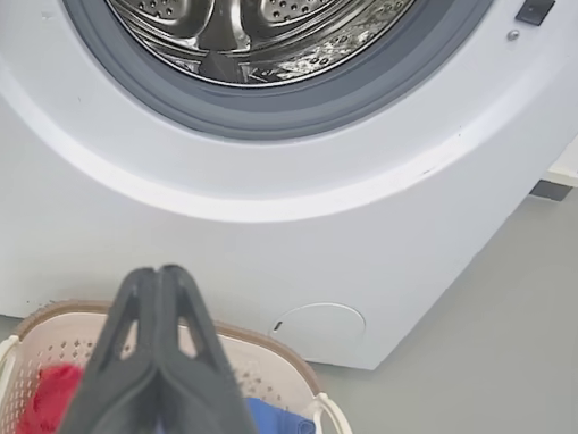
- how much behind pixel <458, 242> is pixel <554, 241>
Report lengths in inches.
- About 25.6 inches
